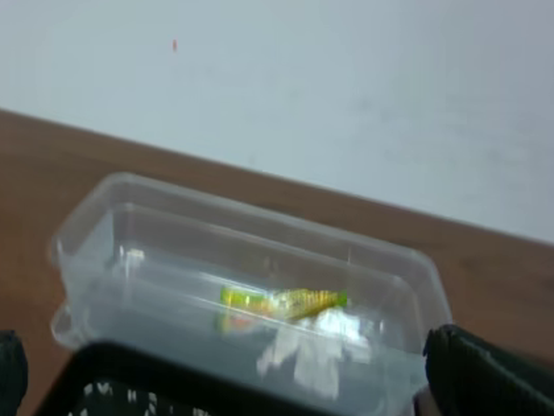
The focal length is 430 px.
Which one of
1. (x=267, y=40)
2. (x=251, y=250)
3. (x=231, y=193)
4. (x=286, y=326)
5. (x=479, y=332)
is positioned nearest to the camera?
(x=286, y=326)

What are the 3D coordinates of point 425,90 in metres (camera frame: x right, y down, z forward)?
(0.192, -0.154, 0.584)

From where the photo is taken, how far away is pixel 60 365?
345 millimetres

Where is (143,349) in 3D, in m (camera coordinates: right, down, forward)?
(-0.113, 0.119, 0.352)

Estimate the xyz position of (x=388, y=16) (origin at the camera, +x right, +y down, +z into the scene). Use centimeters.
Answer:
(13.5, -23.5, 53.9)

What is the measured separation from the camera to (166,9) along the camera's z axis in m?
0.553

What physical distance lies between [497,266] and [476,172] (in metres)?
0.131

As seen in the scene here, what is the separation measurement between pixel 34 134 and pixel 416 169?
577 mm

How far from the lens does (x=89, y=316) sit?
0.342 meters

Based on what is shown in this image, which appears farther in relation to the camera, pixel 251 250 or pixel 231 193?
pixel 231 193

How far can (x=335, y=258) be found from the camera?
42.5 centimetres

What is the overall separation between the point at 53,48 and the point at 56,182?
0.215 meters

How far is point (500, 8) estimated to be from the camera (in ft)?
1.730

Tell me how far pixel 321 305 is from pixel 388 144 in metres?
0.291

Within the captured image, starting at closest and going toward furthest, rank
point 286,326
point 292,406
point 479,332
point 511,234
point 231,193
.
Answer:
point 286,326
point 292,406
point 479,332
point 231,193
point 511,234

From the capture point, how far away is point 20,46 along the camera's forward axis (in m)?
0.596

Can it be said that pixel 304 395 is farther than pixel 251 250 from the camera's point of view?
No

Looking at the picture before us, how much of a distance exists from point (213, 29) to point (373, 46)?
0.691ft

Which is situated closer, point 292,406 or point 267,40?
point 292,406

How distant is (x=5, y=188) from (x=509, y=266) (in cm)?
67.6

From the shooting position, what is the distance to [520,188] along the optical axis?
2.125ft

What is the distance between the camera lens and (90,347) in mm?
323

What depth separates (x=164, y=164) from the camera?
634mm
